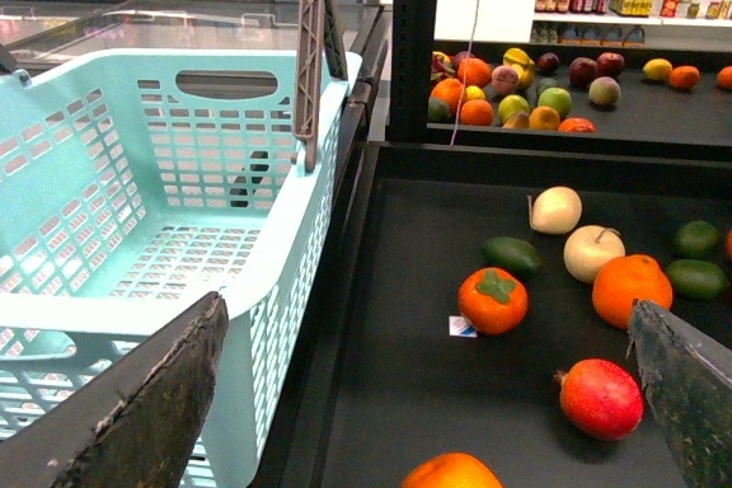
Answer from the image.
Input: how much do we translate the arm in the plane at right angles to the fingers to target the large orange fruit at (454, 479)
In inches, please. Answer in a sentence.
Output: Jog 2.0 inches right and 12.9 inches down.
Input: Along the gripper's pointing direction, would the large orange fruit at (454, 479) lie beyond a 10 inches advance? True or false?
Output: false
